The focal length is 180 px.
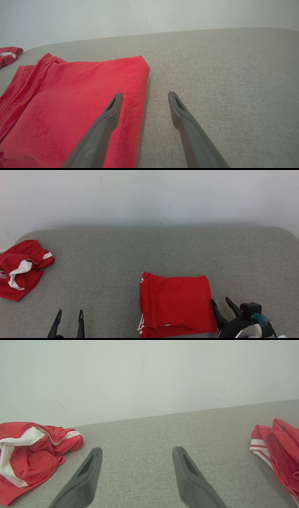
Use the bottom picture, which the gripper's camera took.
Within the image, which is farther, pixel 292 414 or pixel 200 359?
pixel 200 359

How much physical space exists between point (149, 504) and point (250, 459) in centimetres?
17.0

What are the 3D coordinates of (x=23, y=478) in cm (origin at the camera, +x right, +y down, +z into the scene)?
(-20.9, 8.8, 26.3)

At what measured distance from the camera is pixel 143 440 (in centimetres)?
36.5

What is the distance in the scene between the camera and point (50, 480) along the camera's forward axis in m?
0.287

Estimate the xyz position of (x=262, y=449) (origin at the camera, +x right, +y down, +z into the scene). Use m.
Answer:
(0.168, 0.039, 0.271)

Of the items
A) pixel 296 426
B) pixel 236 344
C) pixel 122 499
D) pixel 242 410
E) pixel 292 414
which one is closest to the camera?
pixel 122 499

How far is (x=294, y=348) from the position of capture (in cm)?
61.0

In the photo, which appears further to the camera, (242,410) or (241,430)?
(242,410)

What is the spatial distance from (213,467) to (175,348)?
1.460ft

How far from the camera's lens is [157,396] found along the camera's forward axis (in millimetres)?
648

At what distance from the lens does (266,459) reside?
0.865 ft

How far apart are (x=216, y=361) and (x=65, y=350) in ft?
1.606

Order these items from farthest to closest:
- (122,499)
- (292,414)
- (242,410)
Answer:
(242,410) > (292,414) > (122,499)

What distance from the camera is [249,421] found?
38.6cm

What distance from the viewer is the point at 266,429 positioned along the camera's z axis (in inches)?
10.91

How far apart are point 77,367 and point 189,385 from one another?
15.19 inches

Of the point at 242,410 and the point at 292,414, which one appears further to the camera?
the point at 242,410

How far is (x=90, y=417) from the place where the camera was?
0.670 metres

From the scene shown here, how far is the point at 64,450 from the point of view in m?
0.345

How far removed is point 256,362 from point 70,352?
0.604 meters

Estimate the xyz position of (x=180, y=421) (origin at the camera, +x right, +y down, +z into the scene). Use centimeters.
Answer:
(7.1, -0.3, 42.5)

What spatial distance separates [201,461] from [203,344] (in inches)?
17.49
